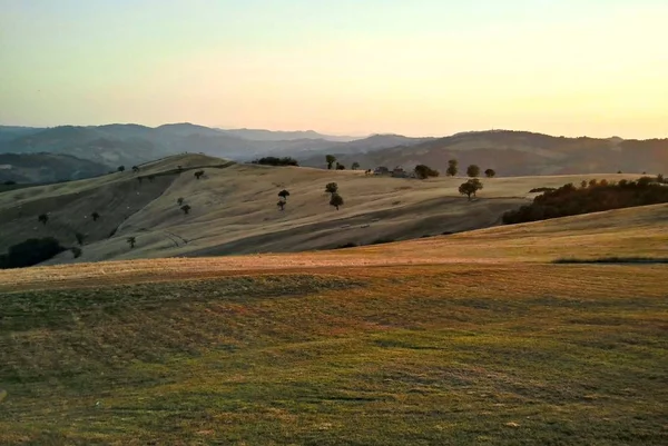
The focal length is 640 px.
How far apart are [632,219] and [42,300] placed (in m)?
50.6

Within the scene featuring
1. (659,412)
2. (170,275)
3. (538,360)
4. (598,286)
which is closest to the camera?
(659,412)

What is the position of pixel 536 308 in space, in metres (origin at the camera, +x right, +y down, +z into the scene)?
(8.08, 3.43, 25.64)

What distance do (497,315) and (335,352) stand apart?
25.1 feet

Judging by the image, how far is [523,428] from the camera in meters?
13.8

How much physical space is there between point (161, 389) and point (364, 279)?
50.1 ft

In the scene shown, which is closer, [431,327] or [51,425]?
[51,425]

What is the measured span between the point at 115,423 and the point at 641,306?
19.6 meters

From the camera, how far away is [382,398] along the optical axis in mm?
16078

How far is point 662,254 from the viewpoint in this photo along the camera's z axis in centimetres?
3800

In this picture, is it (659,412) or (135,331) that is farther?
(135,331)

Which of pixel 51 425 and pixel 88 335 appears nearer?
pixel 51 425

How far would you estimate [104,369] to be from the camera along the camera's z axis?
2048 cm

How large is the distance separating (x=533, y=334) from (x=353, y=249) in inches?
1420

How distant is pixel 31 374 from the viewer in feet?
66.7

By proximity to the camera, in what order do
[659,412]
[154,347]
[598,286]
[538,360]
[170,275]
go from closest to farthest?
1. [659,412]
2. [538,360]
3. [154,347]
4. [598,286]
5. [170,275]

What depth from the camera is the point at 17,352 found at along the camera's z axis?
73.8ft

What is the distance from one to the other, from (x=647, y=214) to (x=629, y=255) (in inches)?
962

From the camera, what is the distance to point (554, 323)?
75.9ft

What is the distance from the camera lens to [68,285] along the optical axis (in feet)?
106

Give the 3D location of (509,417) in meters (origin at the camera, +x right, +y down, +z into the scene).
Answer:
(3.96, 4.40, 14.48)

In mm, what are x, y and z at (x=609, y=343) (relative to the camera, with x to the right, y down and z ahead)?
(8562, 3736, 19922)

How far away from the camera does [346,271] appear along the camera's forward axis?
3391 centimetres
